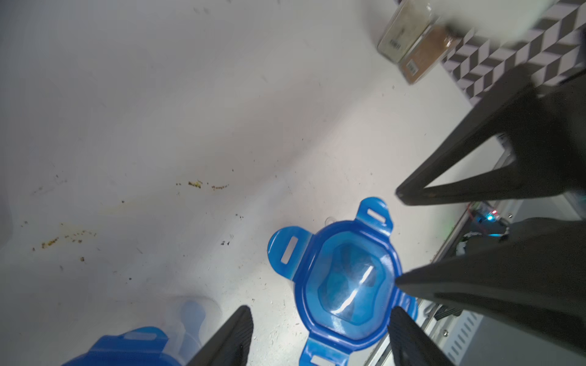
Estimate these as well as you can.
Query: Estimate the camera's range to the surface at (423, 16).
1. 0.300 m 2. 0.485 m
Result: 1
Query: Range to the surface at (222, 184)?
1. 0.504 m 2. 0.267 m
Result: 2
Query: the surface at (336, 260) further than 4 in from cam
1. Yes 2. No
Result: 1
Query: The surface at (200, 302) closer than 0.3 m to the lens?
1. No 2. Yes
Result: 2
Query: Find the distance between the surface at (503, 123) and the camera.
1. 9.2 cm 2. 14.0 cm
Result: 1
